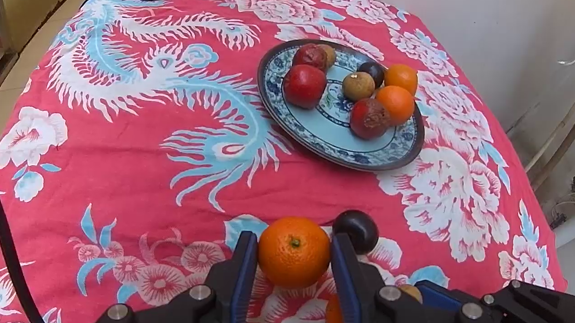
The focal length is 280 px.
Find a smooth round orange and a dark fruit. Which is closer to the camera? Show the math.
Smooth round orange: pixel (294, 256), depth ~ 11.1 cm
Dark fruit: pixel (352, 222), depth ~ 14.8 cm
Comparison: 11.1 < 14.8
Closer to the camera: smooth round orange
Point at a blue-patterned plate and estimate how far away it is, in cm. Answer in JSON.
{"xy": [321, 128], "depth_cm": 20.2}
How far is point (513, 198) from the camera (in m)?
0.243
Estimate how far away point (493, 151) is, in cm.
27.6
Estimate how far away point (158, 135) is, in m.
0.166
